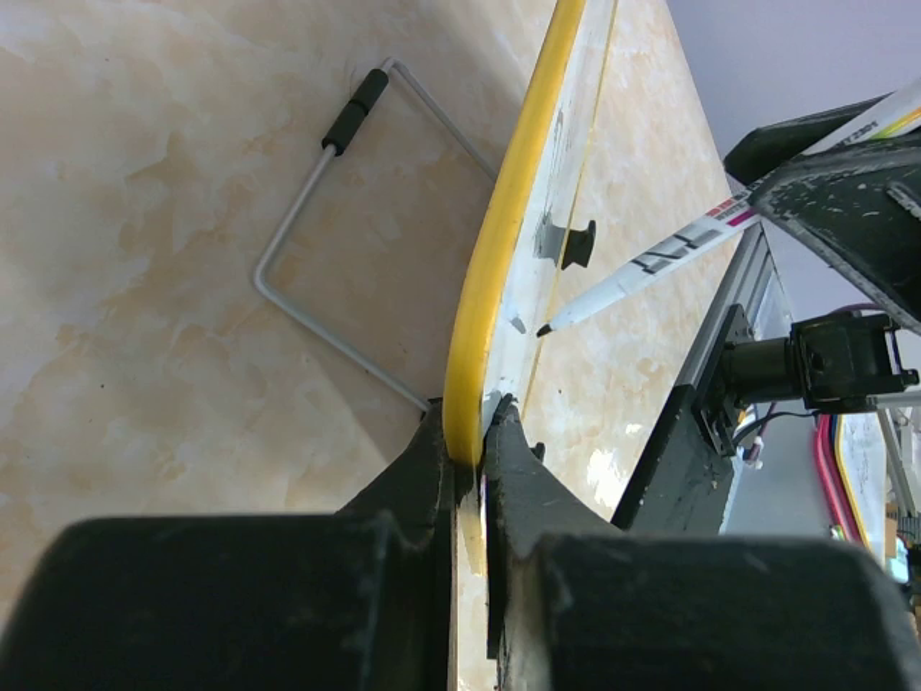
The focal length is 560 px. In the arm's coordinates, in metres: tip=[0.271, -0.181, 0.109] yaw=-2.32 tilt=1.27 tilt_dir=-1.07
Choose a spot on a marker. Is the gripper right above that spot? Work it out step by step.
Marker: pixel (894, 115)
Spot straight below the gripper: (290, 443)
Offset right in the image ≈ 0.069 m
Offset up in the image ≈ 0.080 m
Image right, in the arm's axes = (cos(yaw), sin(yaw)) = (cos(-2.32), sin(-2.32)) = (-0.681, -0.732)
Image up, in the arm's axes = (-sin(yaw), cos(yaw)) = (0.732, -0.681)
Move = offset right × image right + offset up × image up = 0.069 × (-0.681, -0.732) + 0.080 × (0.732, -0.681) = (0.012, -0.105) m
New position = tip + move = (0.271, -0.181) + (0.012, -0.105) = (0.283, -0.286) m
Length of the move = √(0.012² + (-0.105)²) = 0.106 m
Lined up (within 0.02 m)? 0.106 ≥ 0.02, so no
